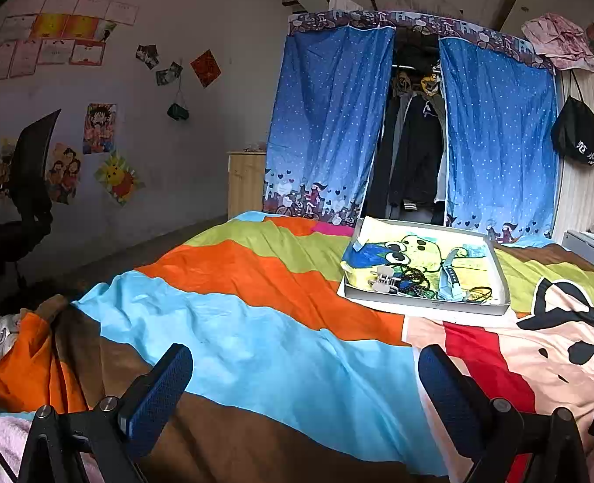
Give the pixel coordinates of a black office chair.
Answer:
(26, 202)

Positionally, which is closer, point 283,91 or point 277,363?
point 277,363

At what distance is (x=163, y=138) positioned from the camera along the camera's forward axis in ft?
6.460

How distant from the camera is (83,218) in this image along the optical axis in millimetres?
1453

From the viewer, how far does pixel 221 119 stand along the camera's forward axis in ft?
8.307

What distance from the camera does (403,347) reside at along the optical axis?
0.348m

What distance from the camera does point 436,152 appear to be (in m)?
1.228

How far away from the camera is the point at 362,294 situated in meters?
0.489

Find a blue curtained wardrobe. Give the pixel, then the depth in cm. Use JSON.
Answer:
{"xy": [415, 118], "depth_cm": 118.6}

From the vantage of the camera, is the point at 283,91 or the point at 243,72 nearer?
the point at 283,91

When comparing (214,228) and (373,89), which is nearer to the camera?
(214,228)

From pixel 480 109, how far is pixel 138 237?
2.488 m

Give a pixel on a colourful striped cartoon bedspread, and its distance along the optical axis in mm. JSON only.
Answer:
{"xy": [258, 324], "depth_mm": 377}

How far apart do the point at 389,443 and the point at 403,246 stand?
0.490 m

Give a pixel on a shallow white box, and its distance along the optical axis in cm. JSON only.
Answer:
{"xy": [428, 303], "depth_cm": 44.9}

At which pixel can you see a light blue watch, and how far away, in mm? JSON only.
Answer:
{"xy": [450, 276], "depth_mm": 442}

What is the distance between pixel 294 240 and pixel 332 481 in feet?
1.937

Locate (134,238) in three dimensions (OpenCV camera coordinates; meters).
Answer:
(-1.326, -0.052, 1.917)

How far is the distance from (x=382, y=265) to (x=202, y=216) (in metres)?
2.351

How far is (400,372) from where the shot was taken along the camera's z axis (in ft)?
1.005

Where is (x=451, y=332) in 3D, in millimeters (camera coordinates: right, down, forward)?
(286, 161, 415)

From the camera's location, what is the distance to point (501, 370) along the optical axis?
0.947 ft

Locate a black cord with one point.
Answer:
[479,294]
